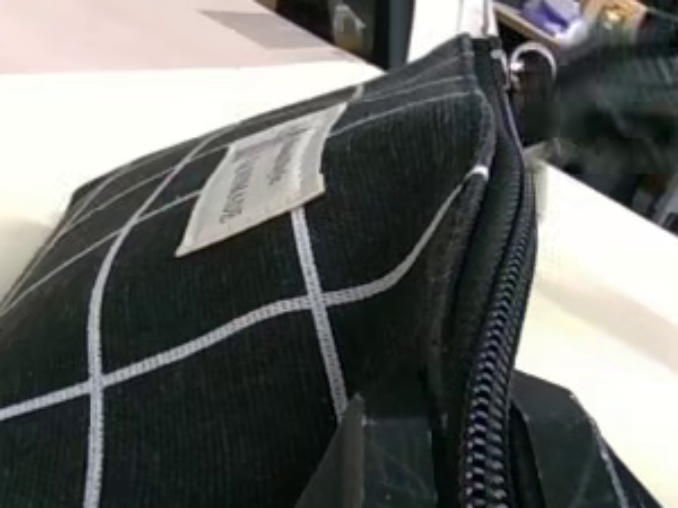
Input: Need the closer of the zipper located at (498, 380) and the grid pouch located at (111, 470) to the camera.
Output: The zipper
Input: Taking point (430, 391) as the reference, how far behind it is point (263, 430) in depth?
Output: 3.0 centimetres
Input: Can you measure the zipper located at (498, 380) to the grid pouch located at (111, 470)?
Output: 6.3 centimetres
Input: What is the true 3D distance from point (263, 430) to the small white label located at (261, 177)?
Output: 7.1 centimetres
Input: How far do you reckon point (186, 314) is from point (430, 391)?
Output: 6.8 centimetres
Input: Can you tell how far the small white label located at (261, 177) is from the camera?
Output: 17.0 centimetres
